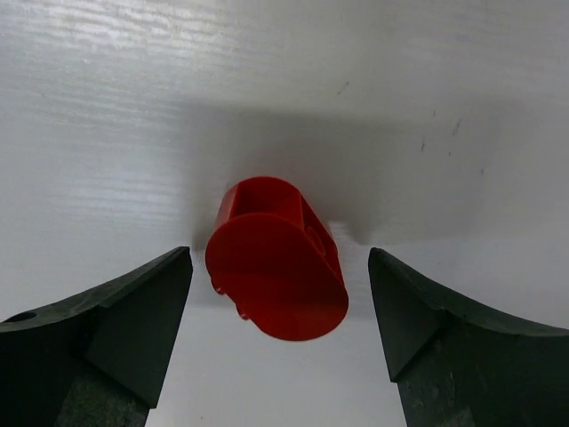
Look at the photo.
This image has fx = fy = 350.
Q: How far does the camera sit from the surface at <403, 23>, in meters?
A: Depth: 0.116 meters.
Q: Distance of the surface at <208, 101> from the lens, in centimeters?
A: Roughly 12.6 centimeters.
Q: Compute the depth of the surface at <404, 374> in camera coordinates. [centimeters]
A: Close to 10.1 centimeters.
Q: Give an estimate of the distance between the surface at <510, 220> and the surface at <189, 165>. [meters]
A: 0.140 meters
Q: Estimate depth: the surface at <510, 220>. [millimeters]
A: Its depth is about 153 millimeters.
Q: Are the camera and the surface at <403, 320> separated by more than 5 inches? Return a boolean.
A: false
